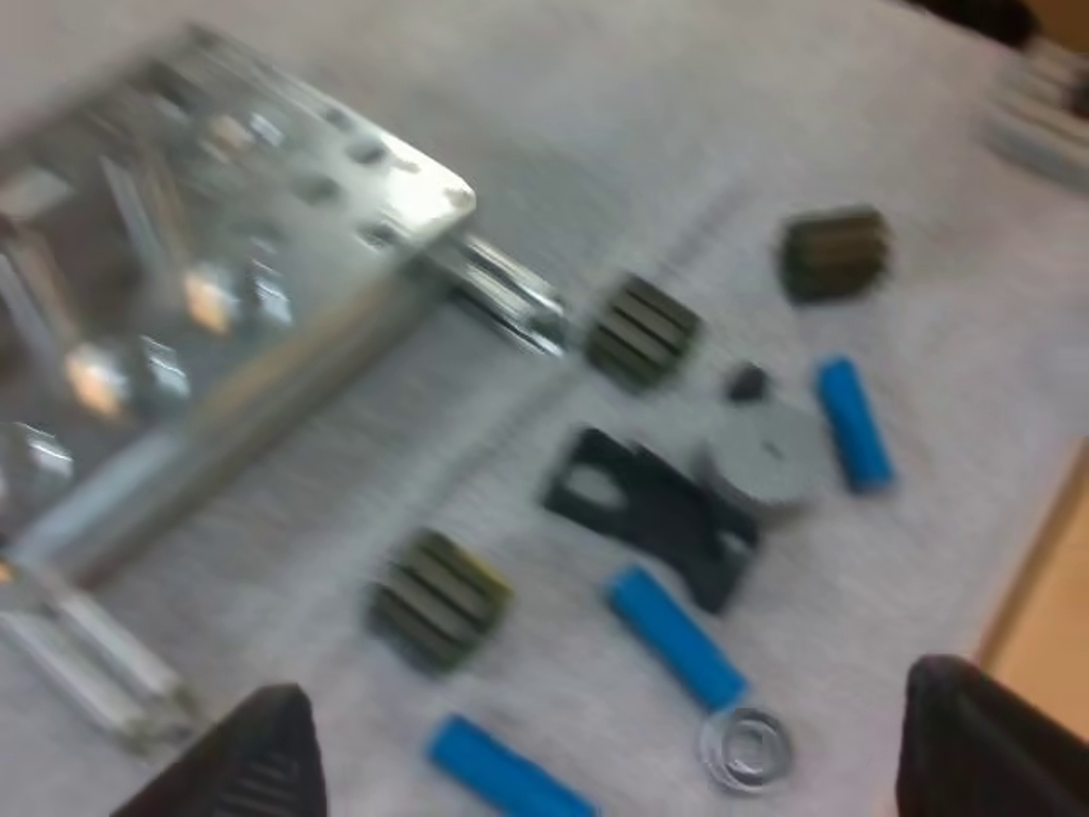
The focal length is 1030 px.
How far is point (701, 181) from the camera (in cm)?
51.7
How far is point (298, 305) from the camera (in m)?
0.39
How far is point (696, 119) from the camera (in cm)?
54.2
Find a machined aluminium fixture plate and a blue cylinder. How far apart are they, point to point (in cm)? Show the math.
Machined aluminium fixture plate: at (222, 239), depth ≈ 40.7 cm
Blue cylinder: at (640, 599), depth ≈ 38.3 cm
Difference across the image ≈ 21.2 cm
Depth difference = 40.7 − 38.3 = 2.4 cm
Total distance = √(difference across the image² + depth difference²) = √(21.2² + 2.4²) = 21.3 cm
